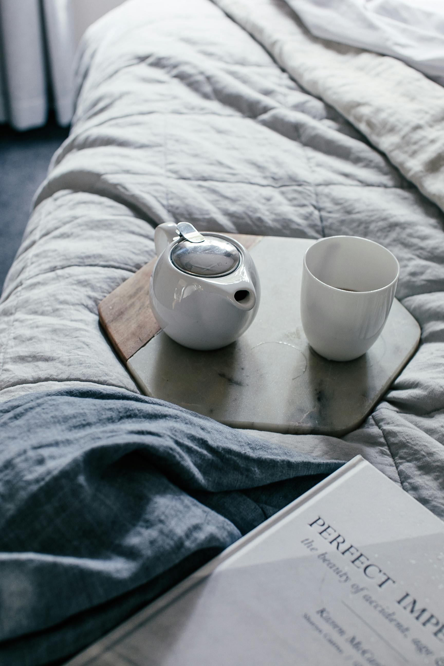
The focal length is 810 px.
**What's the depth of the white teapot at pixel 202,286 in this frame? Tell me briefly.**
I'd say 67.4 cm.

**Which is further off, pixel 214,490 or the metal infuser lid at pixel 204,253? Tell me briefly.**
The more distant is the metal infuser lid at pixel 204,253.

**The marble serving board at pixel 259,357 vs pixel 375,164, which is nearer the lens? Tell me briefly.**
Looks like the marble serving board at pixel 259,357.

**Range to pixel 89,295? Tell me briefly.**
Estimated at 81.3 cm.

**Which is farther out, pixel 190,547 or the white ceramic cup at pixel 346,294? Tell me briefly.**
The white ceramic cup at pixel 346,294 is further.

**The white ceramic cup at pixel 346,294 and the marble serving board at pixel 259,357: distance? Tell me briefly.**
About 10.7 cm.

**What's the straight distance from pixel 375,164 over to the white teapot at pixel 202,286? Tell me briefly.**
Approximately 43.0 cm.

